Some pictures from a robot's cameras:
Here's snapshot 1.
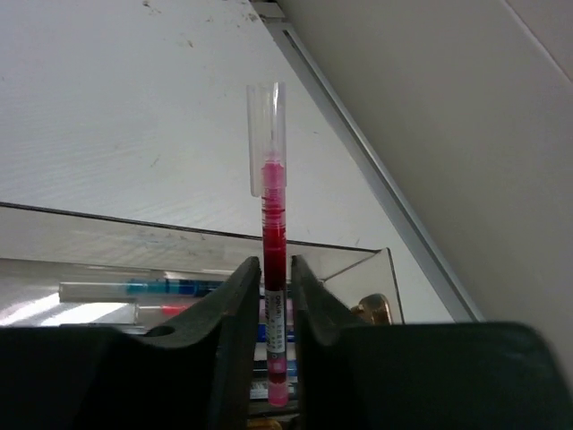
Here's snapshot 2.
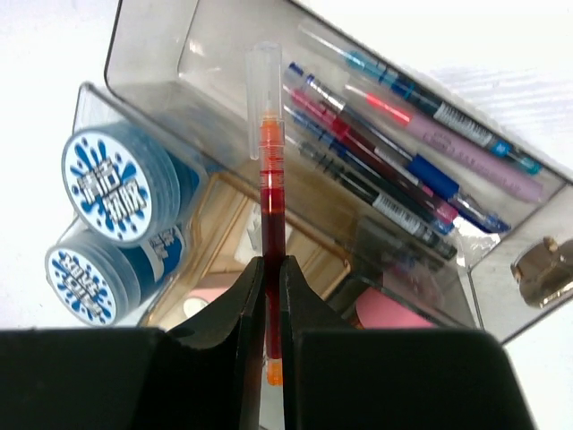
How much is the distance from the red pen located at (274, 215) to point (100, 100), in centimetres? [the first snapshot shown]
16.5
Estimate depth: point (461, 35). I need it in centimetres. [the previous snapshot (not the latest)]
29.3
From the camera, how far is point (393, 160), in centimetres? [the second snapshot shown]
19.3
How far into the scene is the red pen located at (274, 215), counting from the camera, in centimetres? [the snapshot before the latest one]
13.1
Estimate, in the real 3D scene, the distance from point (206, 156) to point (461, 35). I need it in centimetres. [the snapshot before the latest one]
23.4
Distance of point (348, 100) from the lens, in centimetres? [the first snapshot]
38.5
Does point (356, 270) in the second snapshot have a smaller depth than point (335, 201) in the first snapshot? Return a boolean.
True
